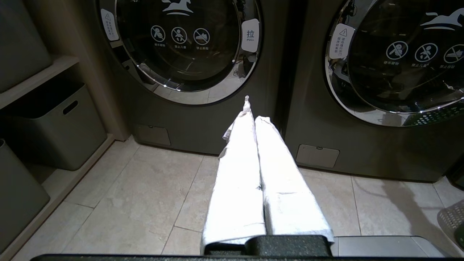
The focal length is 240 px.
In reality, the white printed label at (340, 41) is 6 centimetres wide.
From one end to the other, the white printed label at (340, 41) is roughly 9 centimetres.
